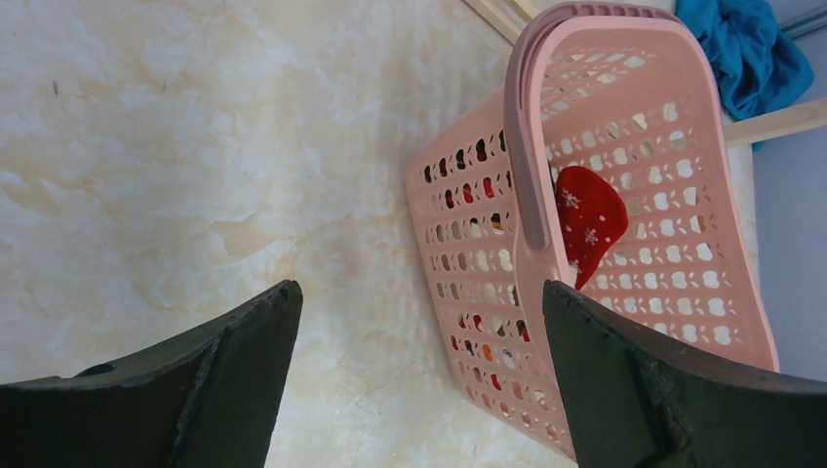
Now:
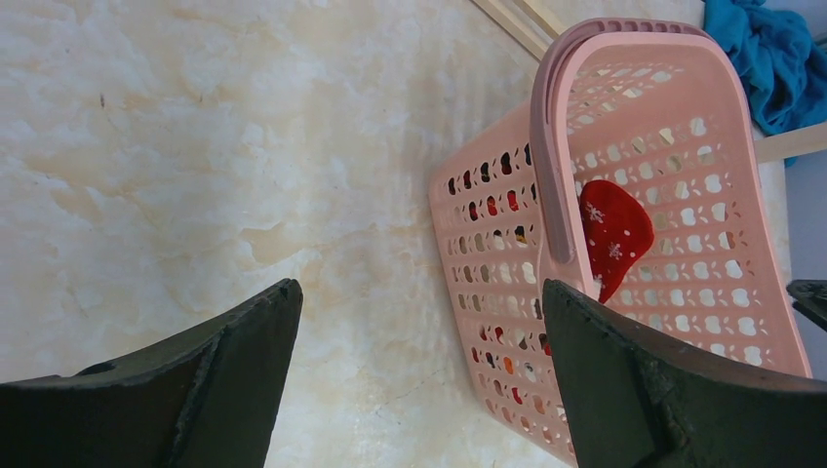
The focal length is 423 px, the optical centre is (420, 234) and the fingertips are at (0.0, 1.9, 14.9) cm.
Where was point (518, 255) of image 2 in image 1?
[494, 242]
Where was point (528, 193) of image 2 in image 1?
[503, 180]
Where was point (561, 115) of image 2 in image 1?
[534, 100]
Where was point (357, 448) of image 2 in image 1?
[337, 440]
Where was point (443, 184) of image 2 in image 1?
[419, 172]
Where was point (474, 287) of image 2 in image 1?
[452, 275]
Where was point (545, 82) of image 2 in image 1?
[519, 66]
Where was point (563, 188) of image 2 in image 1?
[537, 174]
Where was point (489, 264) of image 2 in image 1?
[466, 252]
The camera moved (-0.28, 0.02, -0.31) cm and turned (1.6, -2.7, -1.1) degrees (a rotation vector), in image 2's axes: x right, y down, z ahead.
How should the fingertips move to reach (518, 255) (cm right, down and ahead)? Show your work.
Same point in image 1: (494, 242)
Lens distortion: small
Corrected for the turn = (494, 242) rotated by (-1.6, 2.7, 1.1) degrees = (515, 256)
Parallax in x = 515 - 518 = -3 px, too small to triangulate
Estimated depth ≈ 25.2 cm
Right of the camera = (x - centre x) · depth / focal length = (518 - 420) · 25.2 / 423 = 5.8 cm
Down from the camera = (y - centre y) · depth / focal length = (255 - 234) · 25.2 / 423 = 1.3 cm
Offset = (right, down, depth) - fingertips = (5.8, 1.3, 25.2) - (0.0, 1.9, 14.9) = (5.8, -0.6, 10.3) cm
Would the fingertips close on that exact spot? no
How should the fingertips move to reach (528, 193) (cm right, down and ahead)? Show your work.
Same point in image 1: (503, 180)
Lens distortion: small
Corrected for the turn = (503, 180) rotated by (-1.6, 2.7, 1.1) degrees = (525, 193)
Parallax in x = 525 - 528 = -3 px, too small to triangulate
Estimated depth ≈ 23.2 cm
Right of the camera = (x - centre x) · depth / focal length = (528 - 420) · 23.2 / 423 = 5.9 cm
Down from the camera = (y - centre y) · depth / focal length = (193 - 234) · 23.2 / 423 = -2.2 cm
Offset = (right, down, depth) - fingertips = (5.9, -2.2, 23.2) - (0.0, 1.9, 14.9) = (5.9, -4.1, 8.3) cm
Would the fingertips close on that exact spot? no
